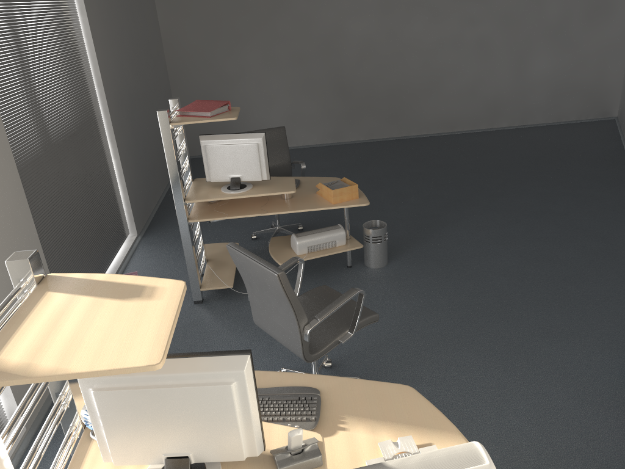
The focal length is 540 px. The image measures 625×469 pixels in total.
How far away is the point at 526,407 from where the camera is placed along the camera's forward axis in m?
3.07

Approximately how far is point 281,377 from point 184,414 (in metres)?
0.79

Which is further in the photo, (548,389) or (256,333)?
(256,333)

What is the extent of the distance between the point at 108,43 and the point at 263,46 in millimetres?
3020

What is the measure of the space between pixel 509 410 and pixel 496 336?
28.3 inches

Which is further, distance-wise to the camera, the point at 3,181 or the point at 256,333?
the point at 256,333

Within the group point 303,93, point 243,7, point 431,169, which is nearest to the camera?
point 431,169

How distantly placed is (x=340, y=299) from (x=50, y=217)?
91.5 inches

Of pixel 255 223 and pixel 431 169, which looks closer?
pixel 255 223

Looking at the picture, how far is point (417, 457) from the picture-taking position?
1.70 metres

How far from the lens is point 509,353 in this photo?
352 centimetres

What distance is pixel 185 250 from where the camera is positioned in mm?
4204

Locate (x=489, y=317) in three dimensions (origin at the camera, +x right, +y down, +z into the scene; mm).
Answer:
(1275, 601, 3905)

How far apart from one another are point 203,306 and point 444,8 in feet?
19.5

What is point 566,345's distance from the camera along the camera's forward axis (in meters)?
3.54

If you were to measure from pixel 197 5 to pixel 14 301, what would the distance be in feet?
19.1

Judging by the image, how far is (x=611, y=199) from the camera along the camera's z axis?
5.72 meters

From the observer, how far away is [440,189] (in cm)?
640

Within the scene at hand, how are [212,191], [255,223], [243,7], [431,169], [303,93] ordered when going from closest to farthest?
1. [212,191]
2. [255,223]
3. [431,169]
4. [243,7]
5. [303,93]

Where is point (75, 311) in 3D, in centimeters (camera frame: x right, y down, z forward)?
(-66, 22, 151)

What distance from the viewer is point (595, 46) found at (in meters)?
8.27

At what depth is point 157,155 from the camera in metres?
6.91

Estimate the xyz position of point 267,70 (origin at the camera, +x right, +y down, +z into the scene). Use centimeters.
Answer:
(-67, -245, 809)
